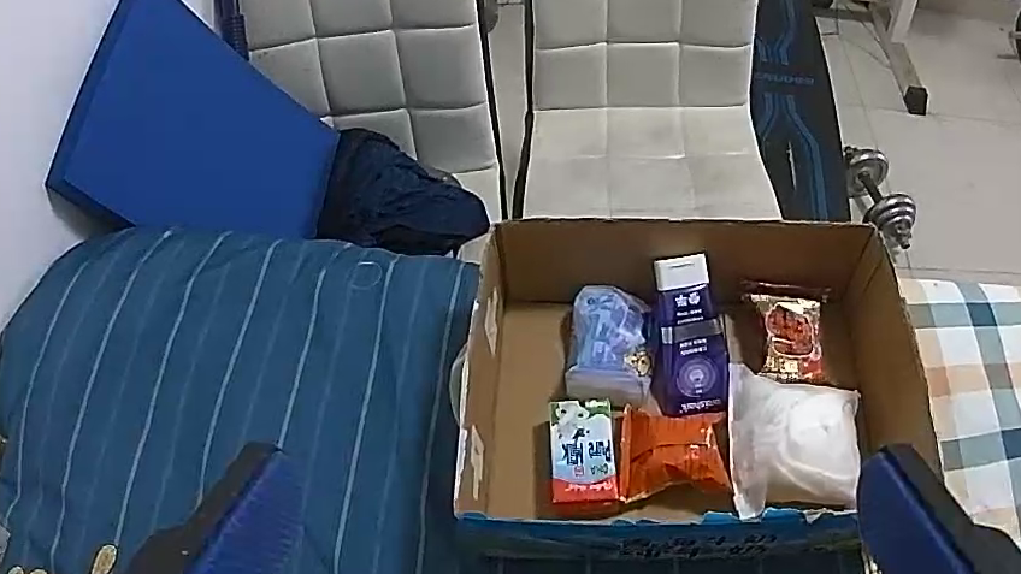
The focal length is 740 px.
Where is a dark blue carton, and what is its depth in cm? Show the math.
Position in the image: (686, 341)
Opposite edges: (653, 336), (726, 336)
Size in pixels = 726 - 653 = 73 px
True size ≈ 6.3 cm
Depth = focal length · true size / size in pixels = 740 · 6.3 / 73 = 63.9 cm
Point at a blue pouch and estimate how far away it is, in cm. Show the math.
Position in the image: (605, 341)
Opposite edges: (608, 400), (613, 286)
Size in pixels = √((613 - 608)² + (400 - 286)²) = 114 px
True size ≈ 10.1 cm
Depth = focal length · true size / size in pixels = 740 · 10.1 / 114 = 65.6 cm
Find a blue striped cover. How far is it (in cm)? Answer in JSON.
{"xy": [234, 383], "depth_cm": 60.9}
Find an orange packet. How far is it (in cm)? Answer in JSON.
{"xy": [673, 454], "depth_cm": 54.3}
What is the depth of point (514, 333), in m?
0.66
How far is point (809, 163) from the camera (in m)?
1.66
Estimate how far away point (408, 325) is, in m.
0.66
